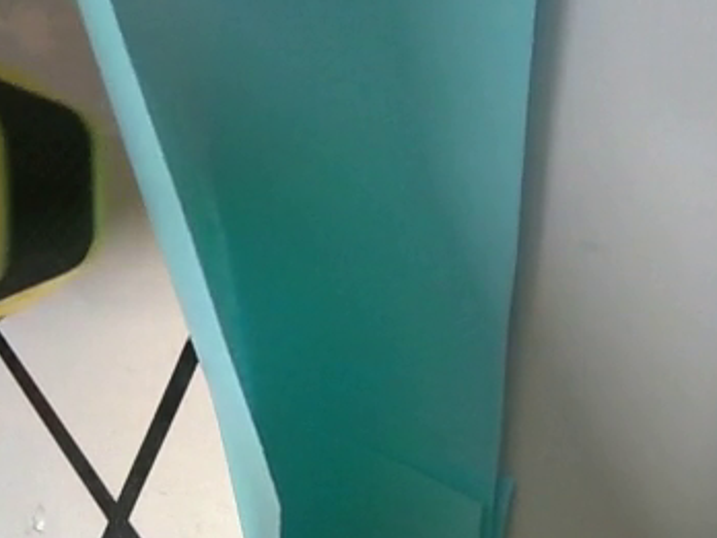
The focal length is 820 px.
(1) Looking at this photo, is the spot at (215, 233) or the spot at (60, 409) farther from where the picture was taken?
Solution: The spot at (60, 409)
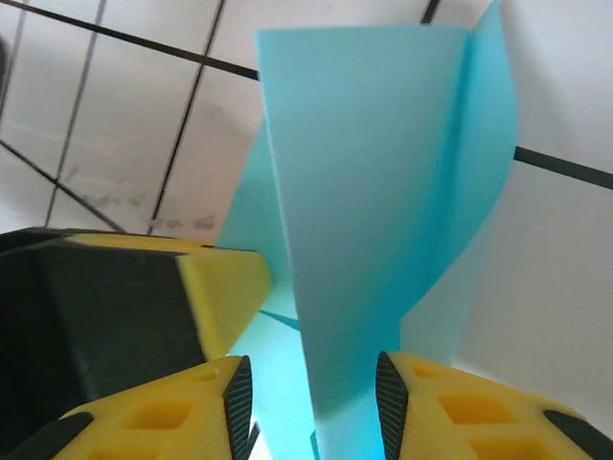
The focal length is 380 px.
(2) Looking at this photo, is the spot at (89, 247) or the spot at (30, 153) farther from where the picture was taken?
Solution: The spot at (30, 153)
